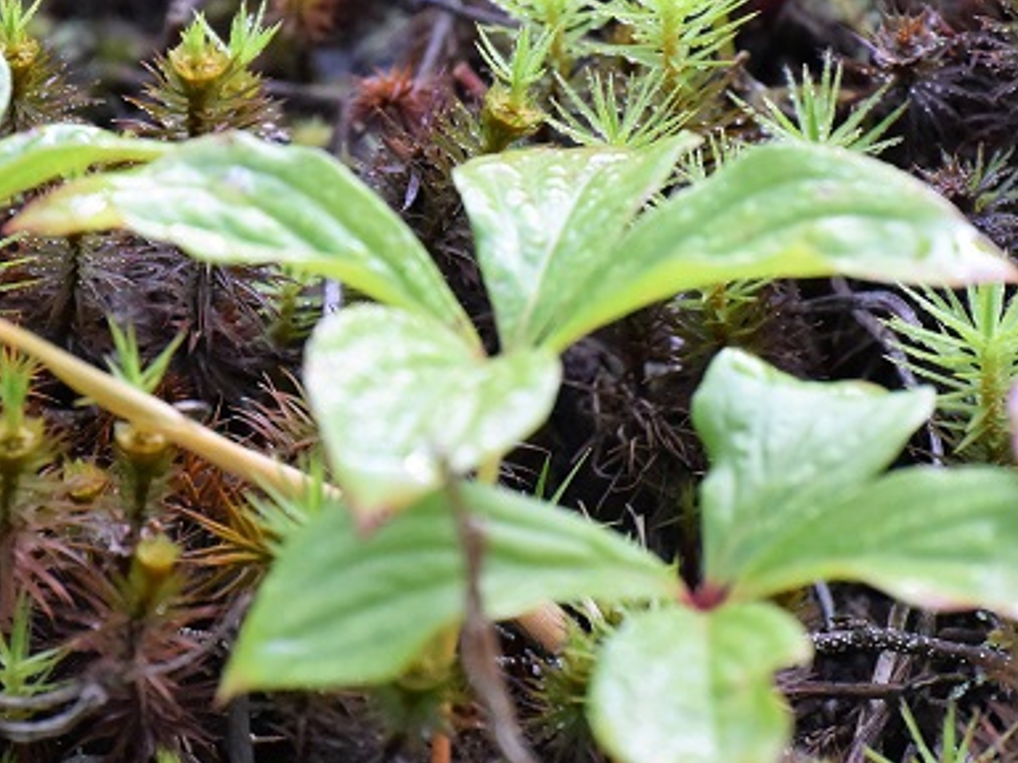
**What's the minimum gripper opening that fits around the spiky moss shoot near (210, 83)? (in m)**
0.018 metres

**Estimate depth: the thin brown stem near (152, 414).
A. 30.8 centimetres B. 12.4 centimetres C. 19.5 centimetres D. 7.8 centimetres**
A

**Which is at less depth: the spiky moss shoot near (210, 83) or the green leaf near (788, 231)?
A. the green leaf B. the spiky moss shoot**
A

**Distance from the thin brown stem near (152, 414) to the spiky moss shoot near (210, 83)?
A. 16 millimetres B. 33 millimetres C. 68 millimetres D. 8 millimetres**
C

